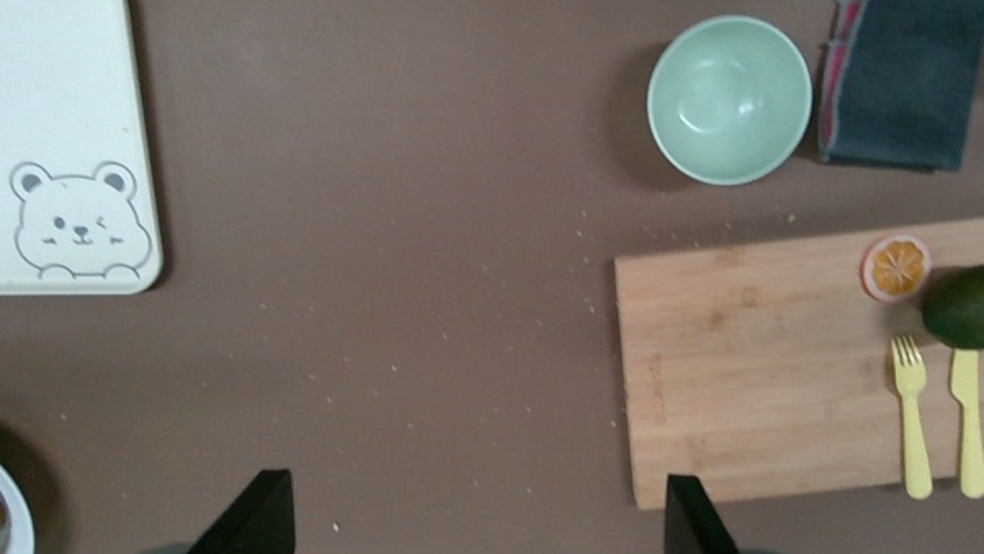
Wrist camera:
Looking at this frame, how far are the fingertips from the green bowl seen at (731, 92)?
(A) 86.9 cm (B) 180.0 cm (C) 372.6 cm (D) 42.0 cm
(D)

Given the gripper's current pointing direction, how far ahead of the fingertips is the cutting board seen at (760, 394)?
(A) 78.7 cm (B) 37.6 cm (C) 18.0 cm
(B)

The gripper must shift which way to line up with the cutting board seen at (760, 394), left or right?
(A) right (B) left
(A)

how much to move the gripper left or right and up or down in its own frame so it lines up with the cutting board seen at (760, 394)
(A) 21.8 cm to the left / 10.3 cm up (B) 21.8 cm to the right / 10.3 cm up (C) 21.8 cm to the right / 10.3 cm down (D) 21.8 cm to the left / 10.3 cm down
(C)

